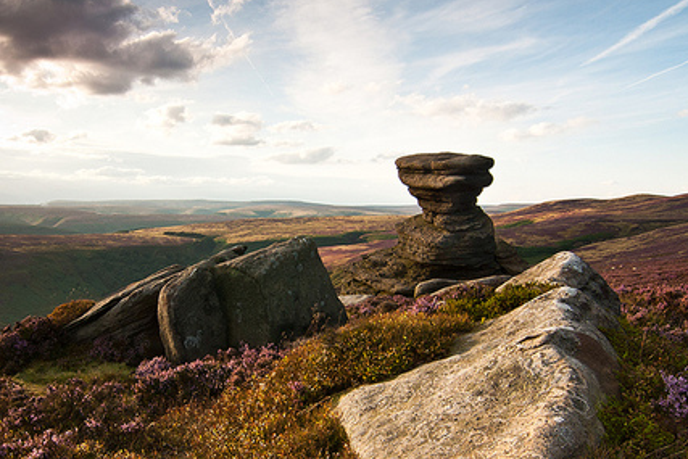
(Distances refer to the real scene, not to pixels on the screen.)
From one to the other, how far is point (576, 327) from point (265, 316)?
10.7 meters

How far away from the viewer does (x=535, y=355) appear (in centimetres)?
771

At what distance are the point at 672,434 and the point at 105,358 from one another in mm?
16804

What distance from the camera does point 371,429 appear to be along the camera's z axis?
7309 mm

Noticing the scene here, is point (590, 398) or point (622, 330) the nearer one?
point (590, 398)

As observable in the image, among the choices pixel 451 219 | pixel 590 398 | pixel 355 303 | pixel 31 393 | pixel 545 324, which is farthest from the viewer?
pixel 451 219

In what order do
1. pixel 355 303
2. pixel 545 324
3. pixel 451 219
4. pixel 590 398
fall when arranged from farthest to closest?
pixel 451 219 → pixel 355 303 → pixel 545 324 → pixel 590 398

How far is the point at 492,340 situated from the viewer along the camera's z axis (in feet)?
30.3

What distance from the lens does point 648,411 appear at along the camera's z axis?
276 inches

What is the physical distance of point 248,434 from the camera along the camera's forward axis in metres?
8.34

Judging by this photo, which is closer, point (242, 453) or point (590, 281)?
point (242, 453)

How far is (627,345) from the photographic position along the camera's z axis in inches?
367

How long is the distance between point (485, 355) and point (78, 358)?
1540 centimetres

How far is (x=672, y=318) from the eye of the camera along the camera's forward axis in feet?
55.4

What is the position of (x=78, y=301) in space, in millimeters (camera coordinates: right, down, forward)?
(-13131, 3617, 18956)

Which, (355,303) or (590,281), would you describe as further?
(355,303)

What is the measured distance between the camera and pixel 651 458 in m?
6.10

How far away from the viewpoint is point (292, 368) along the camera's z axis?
1040 centimetres

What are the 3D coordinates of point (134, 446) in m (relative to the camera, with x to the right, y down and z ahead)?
(-4.82, 5.04, 8.72)

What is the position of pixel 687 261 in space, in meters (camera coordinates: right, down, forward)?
(30.23, 3.61, 45.54)

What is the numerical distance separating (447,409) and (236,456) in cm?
409

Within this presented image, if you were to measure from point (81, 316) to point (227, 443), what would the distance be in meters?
13.3

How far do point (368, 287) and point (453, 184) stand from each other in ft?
33.0
